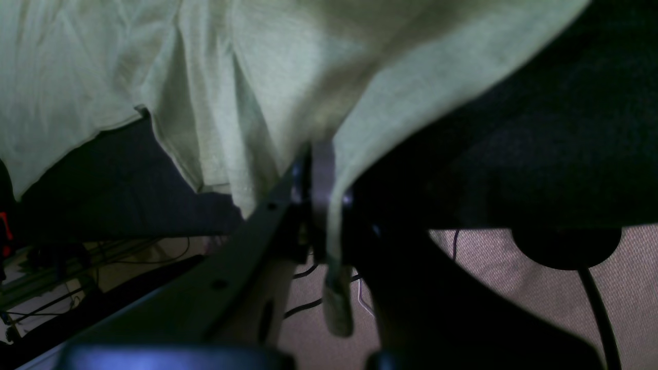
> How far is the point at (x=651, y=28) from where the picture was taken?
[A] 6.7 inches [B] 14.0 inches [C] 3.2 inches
C
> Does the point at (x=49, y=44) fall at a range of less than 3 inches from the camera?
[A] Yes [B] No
B
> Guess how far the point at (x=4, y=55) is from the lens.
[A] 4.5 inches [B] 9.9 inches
B
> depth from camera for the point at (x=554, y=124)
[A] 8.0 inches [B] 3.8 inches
B
